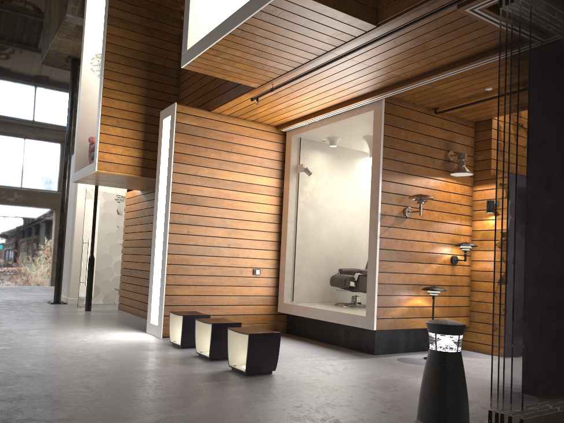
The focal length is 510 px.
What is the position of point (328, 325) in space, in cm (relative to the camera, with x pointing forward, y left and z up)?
(679, -62, -152)

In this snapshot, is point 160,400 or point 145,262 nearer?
point 160,400

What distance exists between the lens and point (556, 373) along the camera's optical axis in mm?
3436

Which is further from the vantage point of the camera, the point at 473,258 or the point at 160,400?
the point at 473,258

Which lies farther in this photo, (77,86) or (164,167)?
(77,86)

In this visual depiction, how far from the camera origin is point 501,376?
338 cm

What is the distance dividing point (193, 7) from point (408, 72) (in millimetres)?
2353

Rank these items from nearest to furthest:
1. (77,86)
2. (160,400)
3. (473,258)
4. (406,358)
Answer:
(160,400)
(406,358)
(473,258)
(77,86)

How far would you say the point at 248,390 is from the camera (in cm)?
406

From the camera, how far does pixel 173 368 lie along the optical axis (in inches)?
187

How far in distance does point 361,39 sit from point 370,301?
9.45 ft

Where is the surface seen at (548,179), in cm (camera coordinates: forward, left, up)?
(349, -180, 22)

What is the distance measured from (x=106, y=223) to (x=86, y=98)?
2.78m

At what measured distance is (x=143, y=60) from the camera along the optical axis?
7.86 m

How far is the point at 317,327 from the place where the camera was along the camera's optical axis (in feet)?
22.9

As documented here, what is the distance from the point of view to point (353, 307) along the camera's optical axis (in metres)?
7.08

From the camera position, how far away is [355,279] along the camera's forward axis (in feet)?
23.3

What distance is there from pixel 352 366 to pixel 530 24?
350 cm

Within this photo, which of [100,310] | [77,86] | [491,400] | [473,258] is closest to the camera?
[491,400]

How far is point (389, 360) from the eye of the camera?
5721mm

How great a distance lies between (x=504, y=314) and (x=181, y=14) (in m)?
6.88

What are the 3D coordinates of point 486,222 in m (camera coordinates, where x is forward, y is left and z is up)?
(6.71, -2.68, -0.15)

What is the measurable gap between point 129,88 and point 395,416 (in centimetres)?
611
